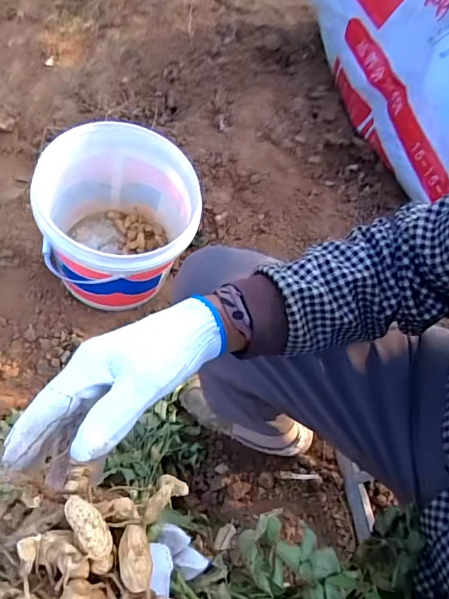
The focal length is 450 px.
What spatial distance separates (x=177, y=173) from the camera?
2.571 feet

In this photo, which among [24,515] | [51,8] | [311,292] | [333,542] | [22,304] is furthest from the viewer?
[51,8]

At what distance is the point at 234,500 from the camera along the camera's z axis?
0.746 metres

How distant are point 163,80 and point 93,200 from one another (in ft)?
1.340

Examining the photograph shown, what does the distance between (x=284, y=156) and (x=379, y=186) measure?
233mm

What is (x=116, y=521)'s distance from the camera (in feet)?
0.857

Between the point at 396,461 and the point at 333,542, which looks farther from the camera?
the point at 333,542

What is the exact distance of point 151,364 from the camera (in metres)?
0.315

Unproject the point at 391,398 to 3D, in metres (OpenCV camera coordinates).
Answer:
(0.172, 0.103, 0.463)

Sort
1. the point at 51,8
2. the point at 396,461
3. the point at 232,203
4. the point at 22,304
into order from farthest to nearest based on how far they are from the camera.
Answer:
the point at 51,8, the point at 232,203, the point at 22,304, the point at 396,461

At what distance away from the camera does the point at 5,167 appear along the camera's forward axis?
1005mm

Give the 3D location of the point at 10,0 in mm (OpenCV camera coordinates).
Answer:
(-547, -766, 1148)

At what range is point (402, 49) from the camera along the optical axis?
922 mm

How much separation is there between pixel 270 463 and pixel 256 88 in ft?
2.867

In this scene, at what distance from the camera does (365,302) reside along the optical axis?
391 millimetres

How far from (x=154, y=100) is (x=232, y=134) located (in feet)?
0.751

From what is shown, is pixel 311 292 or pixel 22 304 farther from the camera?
pixel 22 304

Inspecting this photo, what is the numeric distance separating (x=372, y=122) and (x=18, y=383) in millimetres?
931

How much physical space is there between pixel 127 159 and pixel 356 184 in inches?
21.45

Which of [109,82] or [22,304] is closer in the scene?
[22,304]

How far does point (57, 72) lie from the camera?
1.108m

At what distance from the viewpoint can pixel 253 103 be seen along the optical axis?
1.086 meters

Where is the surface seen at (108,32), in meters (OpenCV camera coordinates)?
(-0.292, -0.675, 1.132)
